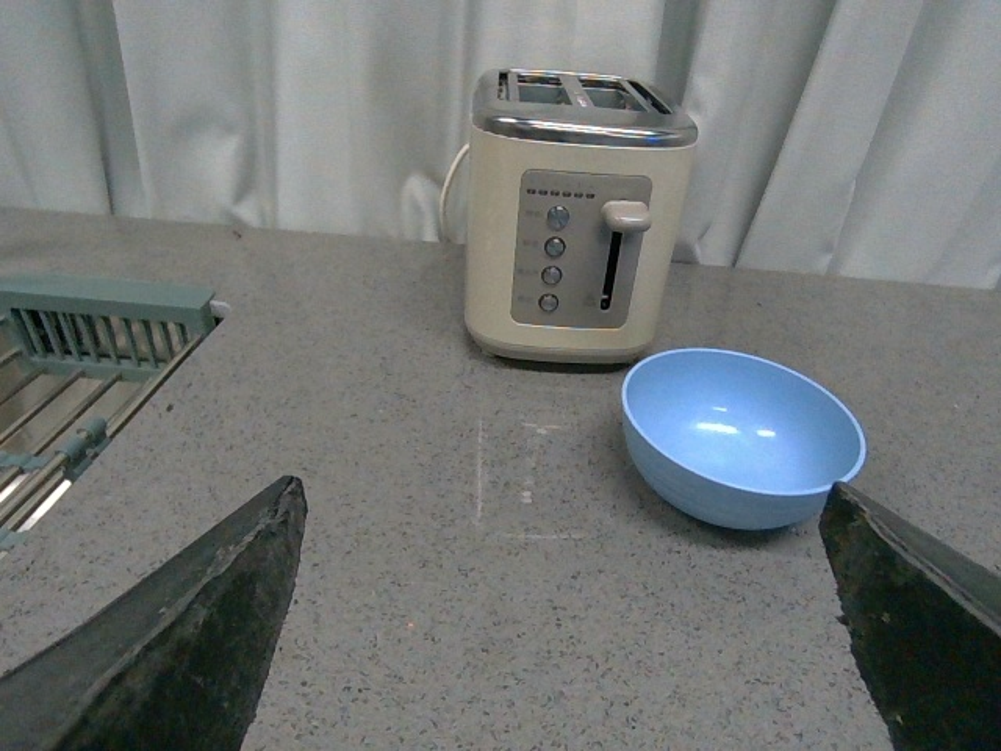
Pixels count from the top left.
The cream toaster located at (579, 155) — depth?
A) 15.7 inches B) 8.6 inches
A
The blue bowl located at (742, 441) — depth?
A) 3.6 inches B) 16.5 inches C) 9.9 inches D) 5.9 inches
B
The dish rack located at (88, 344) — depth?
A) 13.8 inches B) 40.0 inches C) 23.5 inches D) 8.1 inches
C
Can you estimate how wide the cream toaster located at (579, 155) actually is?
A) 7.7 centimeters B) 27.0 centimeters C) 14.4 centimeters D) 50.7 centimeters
C
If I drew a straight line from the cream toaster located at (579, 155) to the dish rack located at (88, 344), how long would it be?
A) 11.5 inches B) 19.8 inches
B
